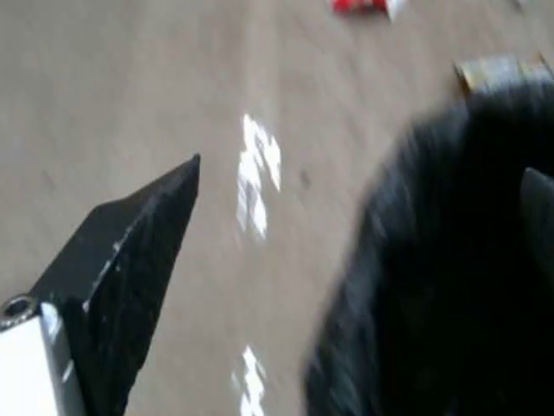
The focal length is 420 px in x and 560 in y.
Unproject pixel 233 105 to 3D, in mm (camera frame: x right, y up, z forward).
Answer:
(-53, 99, 544)

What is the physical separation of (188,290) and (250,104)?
19.7cm

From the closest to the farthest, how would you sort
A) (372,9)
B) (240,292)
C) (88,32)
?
(240,292)
(88,32)
(372,9)

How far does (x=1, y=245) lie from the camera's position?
453mm

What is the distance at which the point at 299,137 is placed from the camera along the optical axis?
0.533m

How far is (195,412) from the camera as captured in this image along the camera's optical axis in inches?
16.17

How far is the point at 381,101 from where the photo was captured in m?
0.568

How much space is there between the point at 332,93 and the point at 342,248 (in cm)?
17.4

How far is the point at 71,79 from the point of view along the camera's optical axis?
0.535 meters

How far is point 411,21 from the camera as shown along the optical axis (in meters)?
0.635

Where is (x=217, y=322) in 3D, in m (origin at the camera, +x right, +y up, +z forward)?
(-0.058, -0.087, 0.443)

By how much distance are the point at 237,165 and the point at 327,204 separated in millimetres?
113

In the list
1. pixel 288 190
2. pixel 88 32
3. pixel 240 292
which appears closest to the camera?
pixel 240 292

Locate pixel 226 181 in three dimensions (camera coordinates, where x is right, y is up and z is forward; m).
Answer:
(-0.057, 0.023, 0.502)

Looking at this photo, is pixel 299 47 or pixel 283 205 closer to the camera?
pixel 283 205

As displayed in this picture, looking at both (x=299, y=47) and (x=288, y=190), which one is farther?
(x=299, y=47)

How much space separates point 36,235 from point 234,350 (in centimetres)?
22.0

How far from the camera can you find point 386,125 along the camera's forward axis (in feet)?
1.817

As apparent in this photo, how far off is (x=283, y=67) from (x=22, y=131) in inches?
12.24

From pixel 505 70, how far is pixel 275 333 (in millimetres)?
454

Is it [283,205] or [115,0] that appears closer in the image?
[283,205]

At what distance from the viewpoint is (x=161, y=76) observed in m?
0.551

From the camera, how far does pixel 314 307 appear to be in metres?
0.456
